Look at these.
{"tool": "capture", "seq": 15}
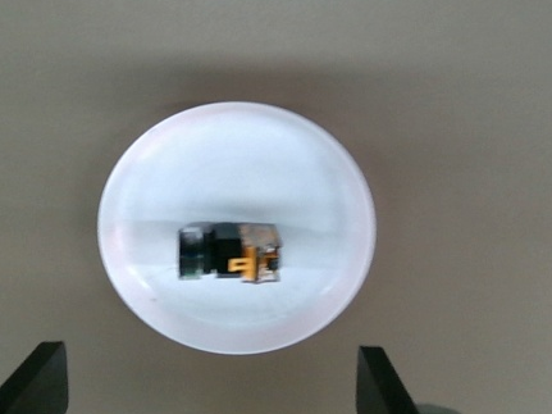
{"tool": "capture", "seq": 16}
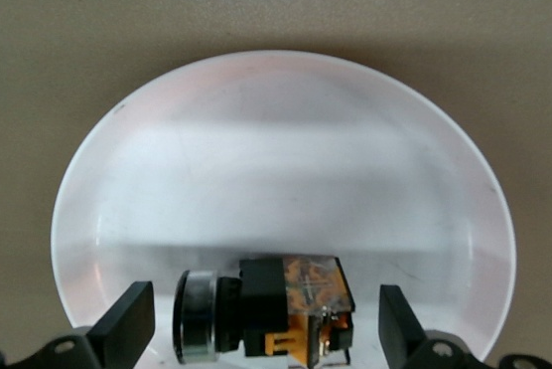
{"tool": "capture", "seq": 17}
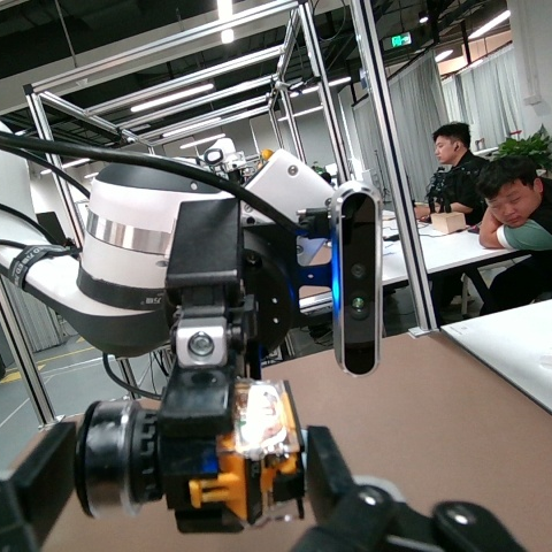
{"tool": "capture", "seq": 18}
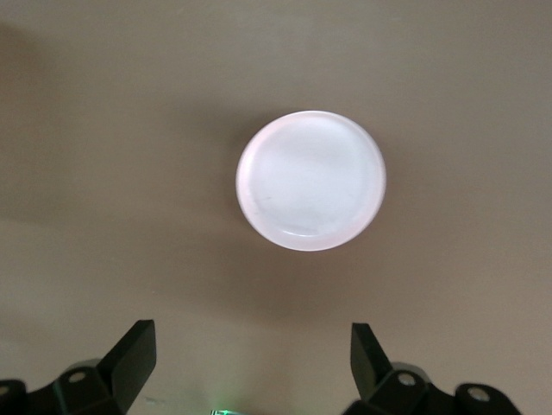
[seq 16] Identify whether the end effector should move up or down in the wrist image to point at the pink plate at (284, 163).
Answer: Up.
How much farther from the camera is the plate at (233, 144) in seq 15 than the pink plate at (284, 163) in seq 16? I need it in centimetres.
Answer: 17 cm.
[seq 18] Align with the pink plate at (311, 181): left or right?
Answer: Right.
